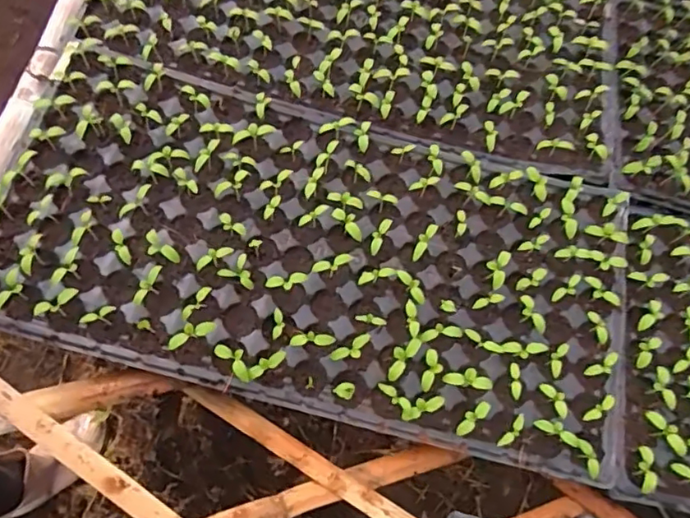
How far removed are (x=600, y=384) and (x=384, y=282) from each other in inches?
8.93

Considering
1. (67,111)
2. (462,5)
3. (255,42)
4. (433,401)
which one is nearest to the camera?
(433,401)

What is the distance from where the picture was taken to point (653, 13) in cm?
80.4

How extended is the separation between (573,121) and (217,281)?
45.6 cm

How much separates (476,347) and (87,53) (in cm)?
49.8

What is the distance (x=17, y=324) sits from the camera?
1.636ft

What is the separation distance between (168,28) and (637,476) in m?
0.658

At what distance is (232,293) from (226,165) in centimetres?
13.4

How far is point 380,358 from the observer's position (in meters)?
0.549

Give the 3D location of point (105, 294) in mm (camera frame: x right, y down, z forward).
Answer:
(-219, 33, 523)

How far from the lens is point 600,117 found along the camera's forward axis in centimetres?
69.2

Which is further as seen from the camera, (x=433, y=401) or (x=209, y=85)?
(x=209, y=85)

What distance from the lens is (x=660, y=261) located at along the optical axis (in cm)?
65.1

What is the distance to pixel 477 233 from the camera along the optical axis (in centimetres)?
61.6

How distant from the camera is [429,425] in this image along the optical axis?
0.529 metres

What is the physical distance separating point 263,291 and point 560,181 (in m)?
0.358

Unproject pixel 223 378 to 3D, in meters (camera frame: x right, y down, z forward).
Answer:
(-0.109, 0.107, 0.514)

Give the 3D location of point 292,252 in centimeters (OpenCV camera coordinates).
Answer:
(-5.2, -0.7, 57.5)

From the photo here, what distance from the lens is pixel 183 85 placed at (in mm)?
615

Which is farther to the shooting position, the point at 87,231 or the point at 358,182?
the point at 358,182

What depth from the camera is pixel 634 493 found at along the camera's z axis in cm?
54.5

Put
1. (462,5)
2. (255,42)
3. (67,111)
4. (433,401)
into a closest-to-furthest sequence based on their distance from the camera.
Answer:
1. (433,401)
2. (67,111)
3. (255,42)
4. (462,5)

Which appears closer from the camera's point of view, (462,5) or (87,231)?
(87,231)
